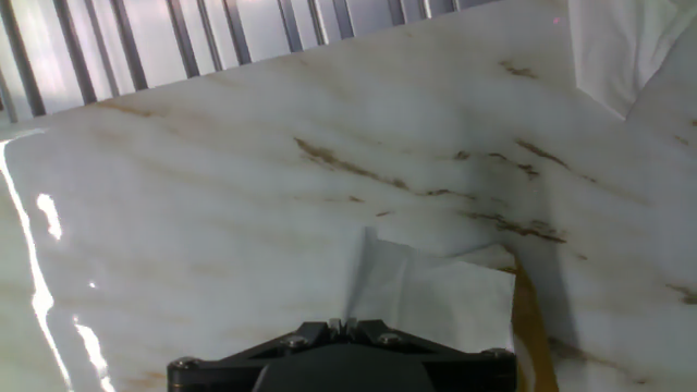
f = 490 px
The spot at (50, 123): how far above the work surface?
Around 0.000 m.

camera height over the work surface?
Around 0.373 m.

